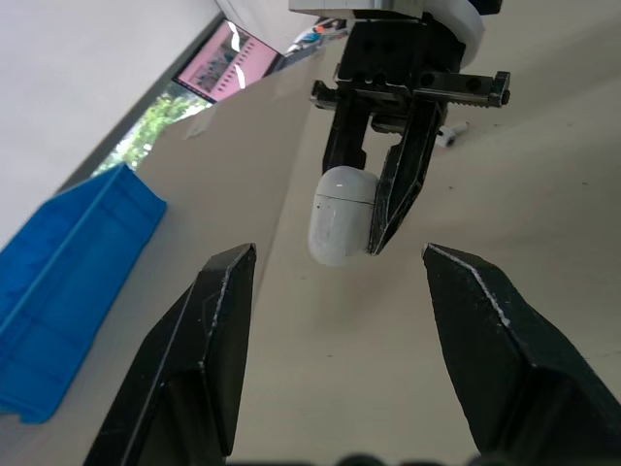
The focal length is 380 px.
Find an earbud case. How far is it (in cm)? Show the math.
Position in the image: (339, 213)
Edge pixels: (333, 266), (349, 166)
Apparent size = √((349 − 333)² + (266 − 166)²) = 101 px
Actual size ≈ 5.0 cm
Depth = focal length × actual size / apparent size = 380 × 5.0 / 101 = 18.8 cm
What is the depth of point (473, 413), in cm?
7.5
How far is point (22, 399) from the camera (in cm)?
34.4
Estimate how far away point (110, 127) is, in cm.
87.4
